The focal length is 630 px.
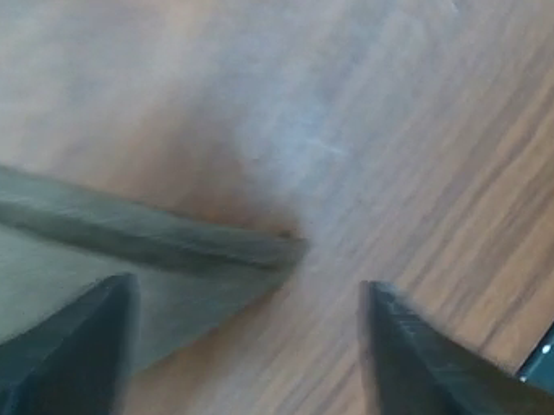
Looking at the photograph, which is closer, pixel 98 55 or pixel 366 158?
pixel 98 55

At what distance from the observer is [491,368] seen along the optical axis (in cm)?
9.5

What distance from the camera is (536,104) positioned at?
204 millimetres

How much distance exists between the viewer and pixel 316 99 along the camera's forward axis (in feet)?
0.620

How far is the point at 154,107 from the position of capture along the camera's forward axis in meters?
0.180

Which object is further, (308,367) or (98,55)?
(308,367)

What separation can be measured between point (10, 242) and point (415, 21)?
0.135 m

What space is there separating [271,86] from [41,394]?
119 millimetres

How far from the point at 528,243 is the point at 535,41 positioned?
0.067 m

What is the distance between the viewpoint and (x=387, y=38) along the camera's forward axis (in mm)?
190

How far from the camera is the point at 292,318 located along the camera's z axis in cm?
19.9

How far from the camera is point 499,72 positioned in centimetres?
19.9

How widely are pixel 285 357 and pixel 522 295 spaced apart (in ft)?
0.275

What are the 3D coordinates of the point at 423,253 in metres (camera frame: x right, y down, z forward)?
(0.048, 0.015, 0.205)

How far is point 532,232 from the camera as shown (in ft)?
0.694

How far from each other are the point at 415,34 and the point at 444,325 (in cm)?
9.5

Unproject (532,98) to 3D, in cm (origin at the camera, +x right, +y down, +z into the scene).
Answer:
(8.3, -3.6, 20.3)

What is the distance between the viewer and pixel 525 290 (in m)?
0.215

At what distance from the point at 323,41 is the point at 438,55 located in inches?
1.47

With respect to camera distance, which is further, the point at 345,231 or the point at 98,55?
the point at 345,231

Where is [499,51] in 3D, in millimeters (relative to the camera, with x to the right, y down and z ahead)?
(71, -50, 198)
